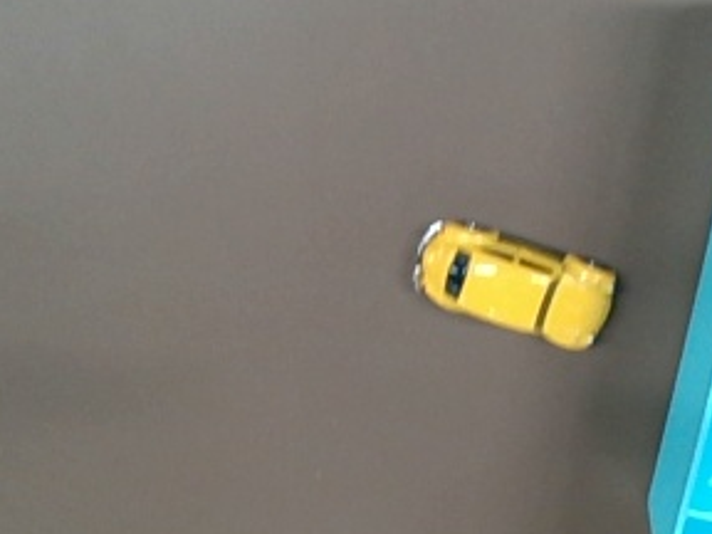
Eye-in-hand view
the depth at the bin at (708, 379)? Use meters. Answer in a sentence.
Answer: The estimated depth of the bin at (708, 379) from the camera is 0.397m.
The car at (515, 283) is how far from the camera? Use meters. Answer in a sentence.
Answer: The car at (515, 283) appears at a camera distance of 0.487m.
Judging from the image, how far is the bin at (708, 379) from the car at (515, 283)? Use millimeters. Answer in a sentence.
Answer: The 3D distance between the bin at (708, 379) and the car at (515, 283) comes to 119mm.
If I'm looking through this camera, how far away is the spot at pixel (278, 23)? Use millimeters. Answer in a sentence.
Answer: In camera coordinates, the spot at pixel (278, 23) has a depth of 510mm.
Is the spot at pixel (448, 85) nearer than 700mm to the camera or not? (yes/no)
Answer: Yes
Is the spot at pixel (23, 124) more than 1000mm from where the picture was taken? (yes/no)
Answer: No
